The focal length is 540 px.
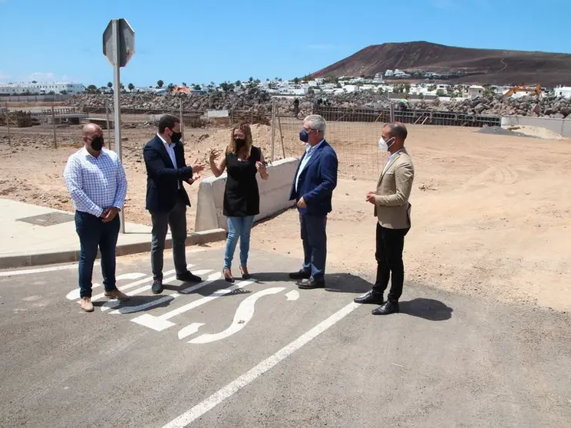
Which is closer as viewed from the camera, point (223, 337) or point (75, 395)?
point (75, 395)

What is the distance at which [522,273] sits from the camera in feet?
23.1

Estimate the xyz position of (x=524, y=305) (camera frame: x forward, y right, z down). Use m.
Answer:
(5.90, 2.62, 1.01)

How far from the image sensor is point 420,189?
46.2 feet

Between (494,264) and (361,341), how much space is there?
3.48m

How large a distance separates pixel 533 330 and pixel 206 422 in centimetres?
337

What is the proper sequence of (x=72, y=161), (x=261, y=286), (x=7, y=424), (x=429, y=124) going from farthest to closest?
(x=429, y=124), (x=261, y=286), (x=72, y=161), (x=7, y=424)

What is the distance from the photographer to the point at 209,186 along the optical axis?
28.5 feet

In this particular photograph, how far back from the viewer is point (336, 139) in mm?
24452

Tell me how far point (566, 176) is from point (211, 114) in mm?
25973

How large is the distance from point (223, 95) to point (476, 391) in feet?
237

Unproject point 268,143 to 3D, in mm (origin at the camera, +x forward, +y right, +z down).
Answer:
(20384, -659, -2704)

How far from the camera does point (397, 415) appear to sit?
11.9ft

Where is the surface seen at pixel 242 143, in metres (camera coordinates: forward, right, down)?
(6.10, -0.49, -0.80)

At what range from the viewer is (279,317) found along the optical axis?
5359mm

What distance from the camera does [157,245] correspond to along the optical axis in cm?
588

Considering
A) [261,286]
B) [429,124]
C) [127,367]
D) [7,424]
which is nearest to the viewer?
[7,424]

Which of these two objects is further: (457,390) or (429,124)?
(429,124)

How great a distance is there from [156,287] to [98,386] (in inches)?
82.3

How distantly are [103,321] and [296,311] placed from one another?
1.91m

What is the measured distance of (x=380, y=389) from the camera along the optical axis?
13.0 ft

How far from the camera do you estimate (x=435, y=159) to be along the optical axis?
778 inches

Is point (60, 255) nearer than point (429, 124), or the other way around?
point (60, 255)
